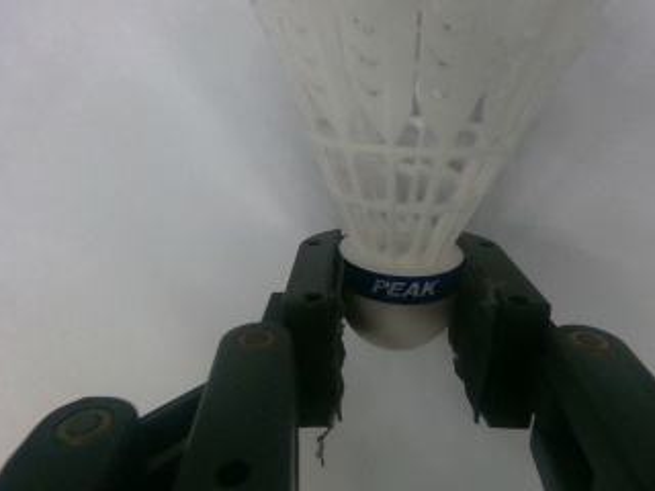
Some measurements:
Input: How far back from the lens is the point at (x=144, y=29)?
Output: around 11.1 cm
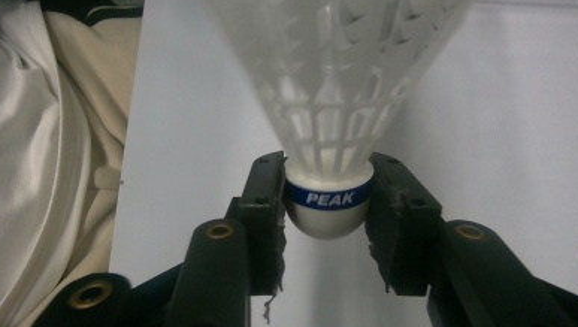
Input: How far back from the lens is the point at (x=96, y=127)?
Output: around 26.6 cm
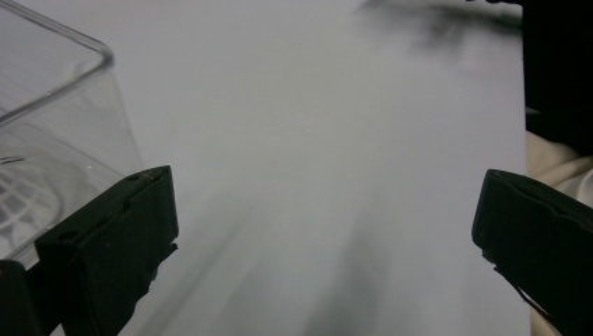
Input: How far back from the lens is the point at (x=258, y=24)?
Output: around 28.2 cm
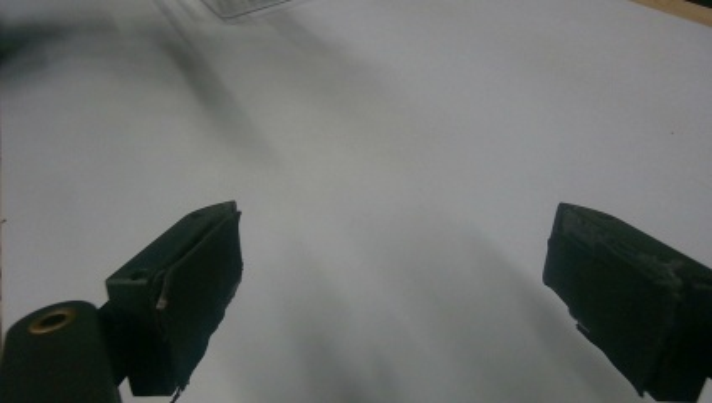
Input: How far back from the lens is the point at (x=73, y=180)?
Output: around 21.2 cm
